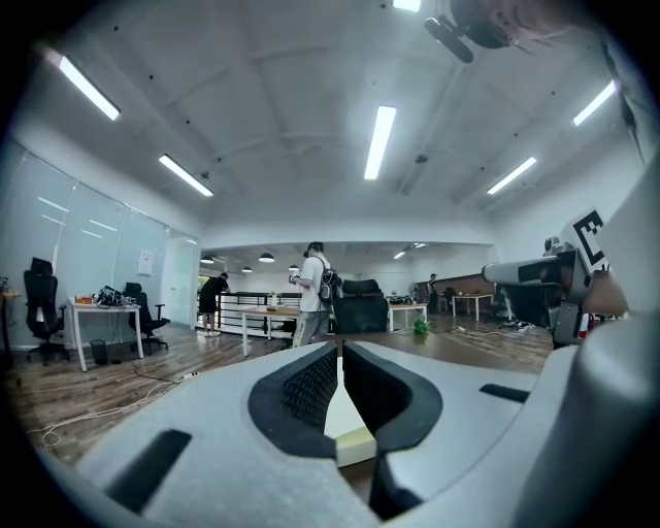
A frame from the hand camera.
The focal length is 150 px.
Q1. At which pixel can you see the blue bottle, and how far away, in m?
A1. The camera can't see the blue bottle from here.

Q2. Estimate the distance from the camera to pixel (371, 122). Report lengths in m.
A2. Somewhere near 2.02 metres.

Q3. So which is further, pixel (423, 235) or pixel (318, 153)?
A3. The more distant is pixel (423, 235).

